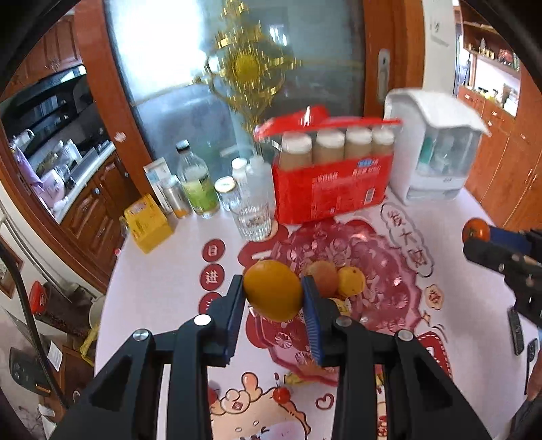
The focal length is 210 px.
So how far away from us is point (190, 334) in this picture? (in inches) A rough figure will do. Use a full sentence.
Relative to the camera, point (190, 334) sits at a depth of 3 in.
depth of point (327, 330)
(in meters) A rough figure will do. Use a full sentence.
From the viewpoint of this photo, point (327, 330) is 0.07 m away.
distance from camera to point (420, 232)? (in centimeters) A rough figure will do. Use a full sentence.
Point (420, 232) appears at a camera distance of 41 cm.
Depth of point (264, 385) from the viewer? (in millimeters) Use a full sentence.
From where the picture was taken, point (264, 385) is about 264 mm away.
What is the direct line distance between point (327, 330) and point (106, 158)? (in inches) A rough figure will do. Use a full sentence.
Going straight from point (327, 330) to point (106, 158) covers 70 in.
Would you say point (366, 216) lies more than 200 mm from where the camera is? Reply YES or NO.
YES
